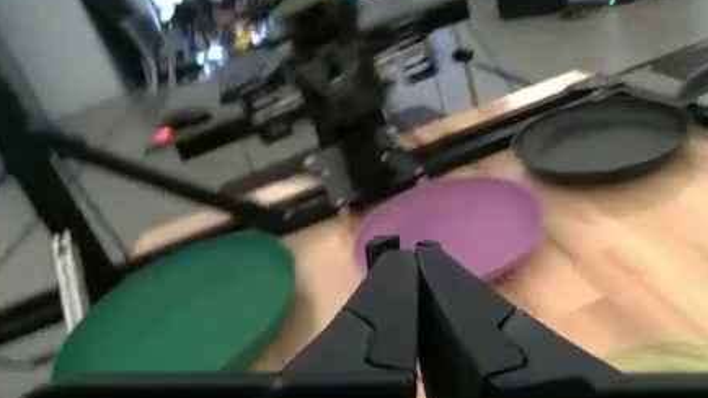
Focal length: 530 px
Prompt: Say the depth of the surface at (147, 23).
(1) 16.155 m
(2) 9.017 m
(3) 5.033 m
Response: 3

Prompt: Say the depth of the surface at (180, 318).
(1) 1.193 m
(2) 0.583 m
Response: 2

Prompt: Say the depth of the surface at (230, 203).
(1) 2.115 m
(2) 0.984 m
(3) 1.443 m
(4) 0.671 m
Response: 4

Prompt: Say the depth of the surface at (459, 371).
(1) 0.074 m
(2) 0.138 m
Response: 1

Prompt: Say the depth of the surface at (371, 362).
(1) 0.123 m
(2) 0.061 m
(3) 0.247 m
Response: 2

Prompt: Say the depth of the surface at (343, 46).
(1) 0.230 m
(2) 0.110 m
(3) 0.482 m
Response: 3

